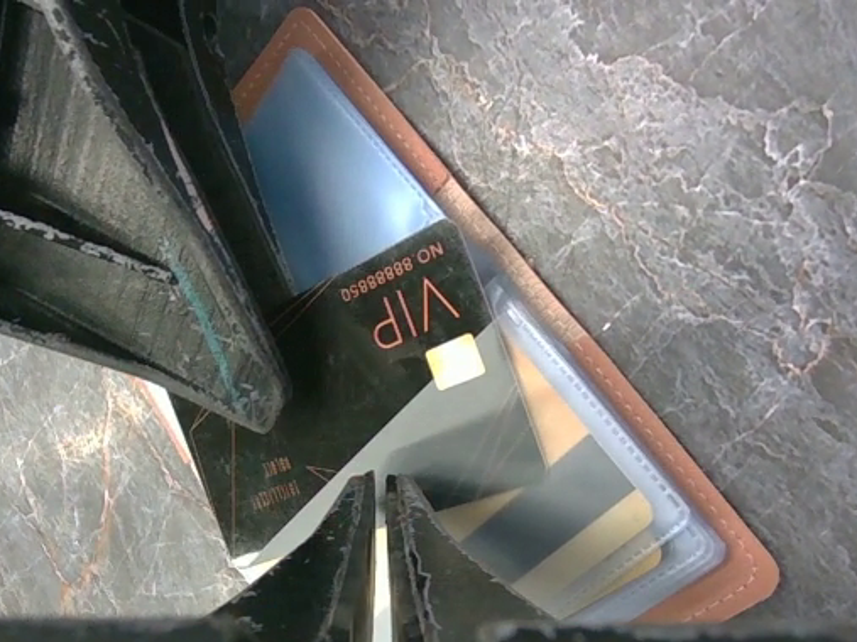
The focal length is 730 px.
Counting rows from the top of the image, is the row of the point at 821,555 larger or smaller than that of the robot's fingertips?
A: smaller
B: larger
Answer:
B: larger
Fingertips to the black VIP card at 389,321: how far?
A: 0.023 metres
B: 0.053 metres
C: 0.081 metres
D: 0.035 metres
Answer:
D: 0.035 metres
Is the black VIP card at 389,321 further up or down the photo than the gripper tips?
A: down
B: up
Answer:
B: up
